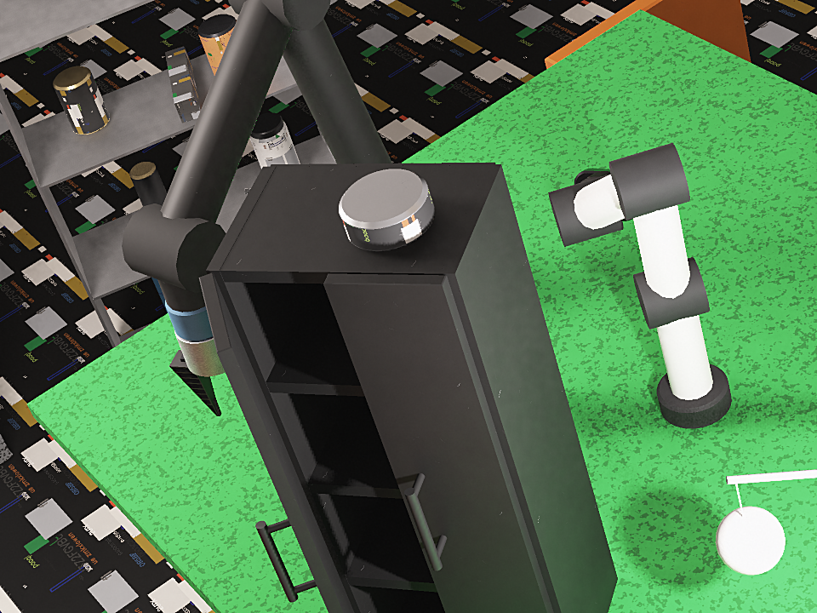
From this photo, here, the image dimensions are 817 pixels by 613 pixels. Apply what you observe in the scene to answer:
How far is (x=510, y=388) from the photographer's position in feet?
6.254

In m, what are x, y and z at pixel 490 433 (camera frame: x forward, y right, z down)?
(1.882, 0.078, 0.120)

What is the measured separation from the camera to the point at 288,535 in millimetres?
2433

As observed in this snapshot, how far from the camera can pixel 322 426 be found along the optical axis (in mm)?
2073

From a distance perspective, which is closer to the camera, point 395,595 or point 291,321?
point 291,321

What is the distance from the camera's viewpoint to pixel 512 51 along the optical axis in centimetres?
456.4

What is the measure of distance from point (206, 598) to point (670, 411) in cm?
60.2

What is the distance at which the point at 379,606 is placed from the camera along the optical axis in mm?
2220

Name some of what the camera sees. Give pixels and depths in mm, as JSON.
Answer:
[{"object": "can", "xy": [386, 209], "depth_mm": 1806}]

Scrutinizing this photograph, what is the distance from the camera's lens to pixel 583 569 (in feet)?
6.988

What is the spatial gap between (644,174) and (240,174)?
1.933 m

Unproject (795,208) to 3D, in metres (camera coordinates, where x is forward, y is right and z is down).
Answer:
(2.653, 0.516, -0.131)

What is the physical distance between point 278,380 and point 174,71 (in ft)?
6.091

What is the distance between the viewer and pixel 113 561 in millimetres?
3642

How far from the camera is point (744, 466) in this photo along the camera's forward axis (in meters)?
2.328

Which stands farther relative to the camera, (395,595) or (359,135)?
(359,135)

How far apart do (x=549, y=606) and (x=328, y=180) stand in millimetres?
503
